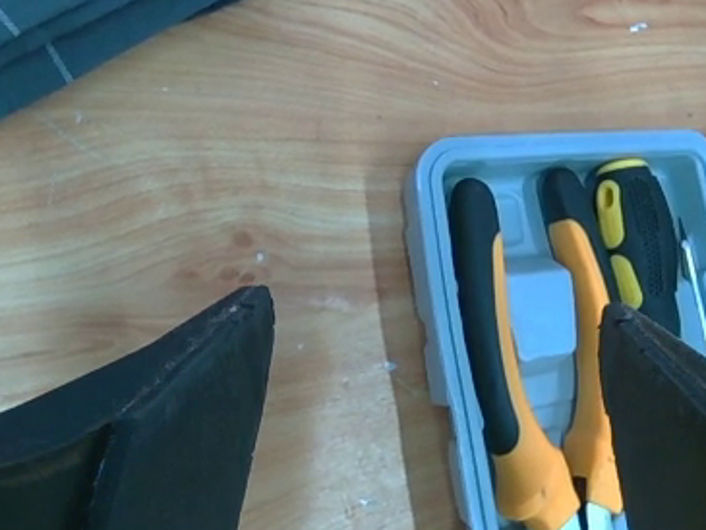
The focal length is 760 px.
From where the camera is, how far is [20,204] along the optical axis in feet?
0.686

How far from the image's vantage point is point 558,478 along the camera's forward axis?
0.705ft

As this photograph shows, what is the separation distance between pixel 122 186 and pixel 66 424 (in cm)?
14.1

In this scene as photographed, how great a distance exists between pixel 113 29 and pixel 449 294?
11.5 cm

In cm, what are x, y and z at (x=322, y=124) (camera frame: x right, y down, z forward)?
(-0.9, -4.4, 23.8)

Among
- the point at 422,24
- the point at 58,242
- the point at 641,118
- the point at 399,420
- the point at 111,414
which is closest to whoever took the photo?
the point at 111,414

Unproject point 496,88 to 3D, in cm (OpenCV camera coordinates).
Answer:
(5.1, -6.2, 26.0)

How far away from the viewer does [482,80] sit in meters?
0.259

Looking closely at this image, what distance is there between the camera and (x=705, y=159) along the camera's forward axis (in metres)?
0.254

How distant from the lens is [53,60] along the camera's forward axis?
19.8 cm

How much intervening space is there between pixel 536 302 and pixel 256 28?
12.2 centimetres

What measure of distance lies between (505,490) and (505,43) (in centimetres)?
15.2

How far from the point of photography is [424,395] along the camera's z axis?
9.23 inches

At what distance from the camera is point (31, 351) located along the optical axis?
0.671 feet

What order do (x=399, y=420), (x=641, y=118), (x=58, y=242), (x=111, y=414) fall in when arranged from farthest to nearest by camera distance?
(x=641, y=118) → (x=399, y=420) → (x=58, y=242) → (x=111, y=414)

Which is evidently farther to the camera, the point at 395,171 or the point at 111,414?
the point at 395,171

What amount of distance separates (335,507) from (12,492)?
0.166 m

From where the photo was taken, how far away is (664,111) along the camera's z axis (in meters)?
0.282

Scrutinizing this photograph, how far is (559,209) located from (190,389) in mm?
161

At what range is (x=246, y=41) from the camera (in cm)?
23.5

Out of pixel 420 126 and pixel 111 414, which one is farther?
pixel 420 126

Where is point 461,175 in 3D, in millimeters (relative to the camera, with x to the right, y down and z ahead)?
(34, -28, 233)
